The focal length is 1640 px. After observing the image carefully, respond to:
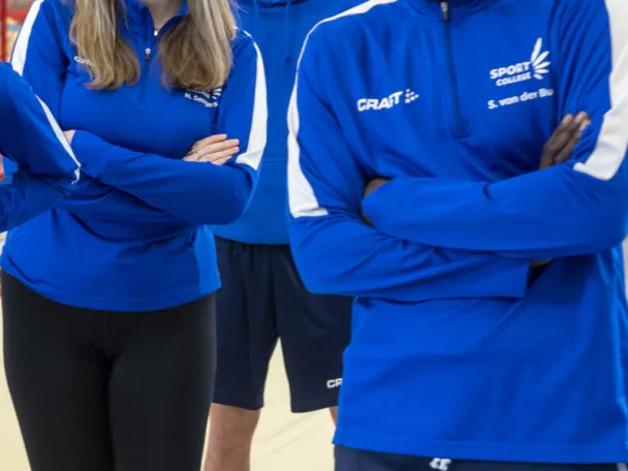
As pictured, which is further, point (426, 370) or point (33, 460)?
point (33, 460)

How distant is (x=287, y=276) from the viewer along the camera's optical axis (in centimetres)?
311

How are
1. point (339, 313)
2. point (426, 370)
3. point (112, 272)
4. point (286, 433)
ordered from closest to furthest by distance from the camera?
point (426, 370) → point (112, 272) → point (339, 313) → point (286, 433)

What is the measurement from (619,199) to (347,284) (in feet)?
1.08

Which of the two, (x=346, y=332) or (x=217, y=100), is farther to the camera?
(x=346, y=332)

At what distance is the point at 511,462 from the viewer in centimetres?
188

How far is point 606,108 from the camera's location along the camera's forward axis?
1.92 m

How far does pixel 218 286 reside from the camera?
8.72ft

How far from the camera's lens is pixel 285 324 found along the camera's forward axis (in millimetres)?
3140

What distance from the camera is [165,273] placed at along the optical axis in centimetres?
254

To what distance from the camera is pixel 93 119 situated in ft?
8.41

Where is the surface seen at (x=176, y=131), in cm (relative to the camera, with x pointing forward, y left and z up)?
(257, 22, 16)

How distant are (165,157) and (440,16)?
700 millimetres

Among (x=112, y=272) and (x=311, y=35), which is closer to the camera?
(x=311, y=35)

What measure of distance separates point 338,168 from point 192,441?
70cm

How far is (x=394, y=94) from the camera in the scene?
1957 millimetres

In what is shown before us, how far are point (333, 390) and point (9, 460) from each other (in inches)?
55.4

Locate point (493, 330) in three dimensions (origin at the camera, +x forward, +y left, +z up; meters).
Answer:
(1.90, -0.20, -0.11)

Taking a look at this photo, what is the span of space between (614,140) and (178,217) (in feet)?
2.68

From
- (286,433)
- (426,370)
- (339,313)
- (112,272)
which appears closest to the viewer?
(426,370)

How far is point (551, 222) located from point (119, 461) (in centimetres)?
93

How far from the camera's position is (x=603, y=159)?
6.25ft

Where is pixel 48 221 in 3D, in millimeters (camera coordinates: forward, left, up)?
(2551, 415, 21)
